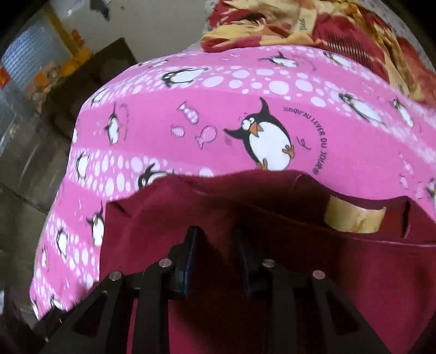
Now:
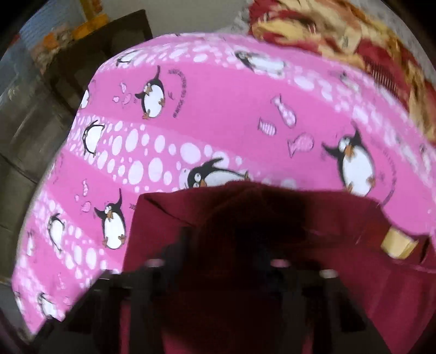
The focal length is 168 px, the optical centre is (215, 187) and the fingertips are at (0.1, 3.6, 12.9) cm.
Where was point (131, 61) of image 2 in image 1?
[100, 100]
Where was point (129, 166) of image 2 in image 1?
[105, 183]
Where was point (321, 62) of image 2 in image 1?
[257, 50]
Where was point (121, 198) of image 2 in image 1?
[102, 207]
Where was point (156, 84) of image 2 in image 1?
[114, 117]
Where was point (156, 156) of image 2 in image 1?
[119, 172]
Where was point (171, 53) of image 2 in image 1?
[122, 90]
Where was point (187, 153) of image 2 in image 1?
[135, 165]
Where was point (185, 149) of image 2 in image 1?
[133, 163]
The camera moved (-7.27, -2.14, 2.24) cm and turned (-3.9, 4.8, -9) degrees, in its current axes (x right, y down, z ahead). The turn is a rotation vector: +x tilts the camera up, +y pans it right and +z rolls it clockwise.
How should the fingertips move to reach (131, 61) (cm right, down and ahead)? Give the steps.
Match in image 1: (100, 100)
Lens distortion: too large to triangulate
Estimated depth ≈ 15.9 cm
Right of the camera ≈ -11.5 cm
Down from the camera ≈ -17.3 cm
From the fingertips = (right, down, depth) − fingertips = (-11.5, -17.3, 15.9) − (0.1, 3.6, 12.9) = (-11.6, -20.9, 3.0) cm
Would the fingertips close on that exact spot? no
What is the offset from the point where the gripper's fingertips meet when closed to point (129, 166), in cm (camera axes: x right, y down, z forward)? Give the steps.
Match in image 1: (105, 183)
Lens distortion: too large to triangulate
Estimated depth ≈ 15.7 cm
Right of the camera ≈ -8.9 cm
Down from the camera ≈ -2.2 cm
From the fingertips = (right, down, depth) − fingertips = (-8.9, -2.2, 15.7) − (0.1, 3.6, 12.9) = (-9.0, -5.8, 2.8) cm
Would the fingertips close on that exact spot? no
